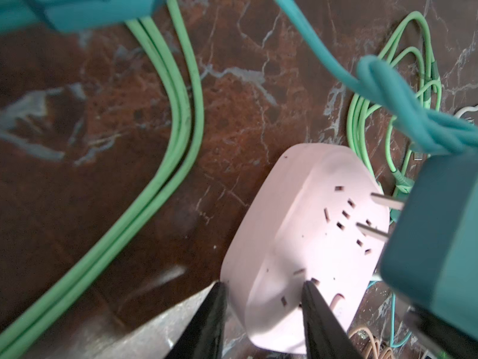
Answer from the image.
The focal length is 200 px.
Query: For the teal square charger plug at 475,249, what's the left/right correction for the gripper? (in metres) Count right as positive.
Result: 0.046
